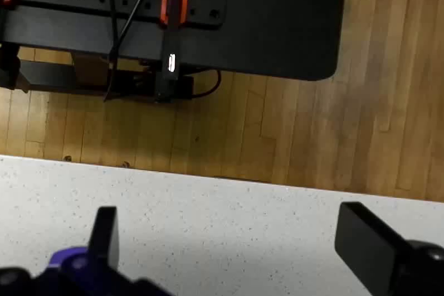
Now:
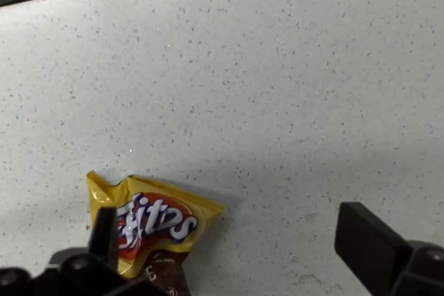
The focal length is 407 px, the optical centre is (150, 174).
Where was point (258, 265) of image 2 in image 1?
out of view
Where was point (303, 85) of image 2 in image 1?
[145, 269]
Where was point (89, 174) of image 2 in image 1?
out of view
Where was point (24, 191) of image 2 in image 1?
out of view
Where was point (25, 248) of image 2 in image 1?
out of view
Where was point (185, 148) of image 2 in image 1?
hidden
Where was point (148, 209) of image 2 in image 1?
out of view
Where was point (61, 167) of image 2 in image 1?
out of view
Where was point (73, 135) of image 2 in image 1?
out of view
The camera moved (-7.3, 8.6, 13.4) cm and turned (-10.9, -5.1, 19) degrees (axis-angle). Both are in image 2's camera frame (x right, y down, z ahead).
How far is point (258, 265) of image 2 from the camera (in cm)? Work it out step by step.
Match in image 1: out of view, so can't triangulate
Depth: about 37.8 cm
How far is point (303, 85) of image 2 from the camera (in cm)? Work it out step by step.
Match in image 1: (145, 269)
Lens distortion: small
Without the rotation = (145, 269) rotated by (10.9, 5.1, -19) degrees = (198, 182)
Shift in x = 198 - 303 = -105 px
Pixels from centre = 198 - 150 = 48 px
Depth = (focal length * move right - pixels from centre * move ahead) / shift = (407 * (-7.3) - 48 * 13.4) / (-105) = (-2971.1 - 643.2) / (-105) = -3614.3 / (-105) = 34.4 cm
